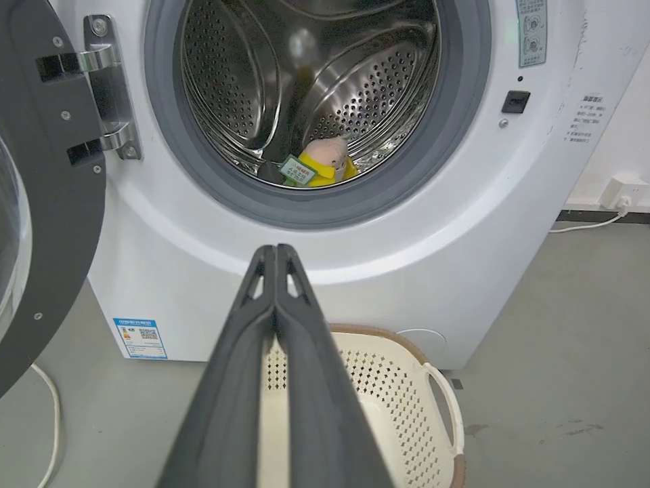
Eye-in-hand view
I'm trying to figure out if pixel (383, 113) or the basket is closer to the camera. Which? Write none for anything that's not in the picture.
the basket
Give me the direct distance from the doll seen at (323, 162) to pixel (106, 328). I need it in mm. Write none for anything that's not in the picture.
544 millimeters
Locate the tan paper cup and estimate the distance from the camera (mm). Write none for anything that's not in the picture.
none
